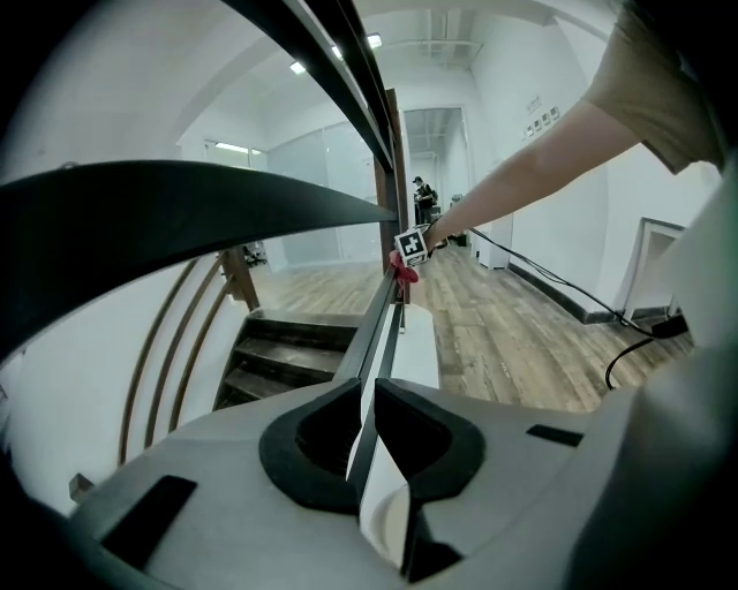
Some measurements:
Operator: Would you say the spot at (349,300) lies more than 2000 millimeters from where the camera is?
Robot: No
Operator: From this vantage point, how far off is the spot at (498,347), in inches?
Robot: 29.6 inches
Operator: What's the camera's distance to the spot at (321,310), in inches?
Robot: 53.4 inches
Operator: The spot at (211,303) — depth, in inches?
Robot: 44.7 inches
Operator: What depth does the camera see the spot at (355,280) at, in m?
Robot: 2.027 meters
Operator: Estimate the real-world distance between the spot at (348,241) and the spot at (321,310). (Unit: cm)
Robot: 197.4 centimeters
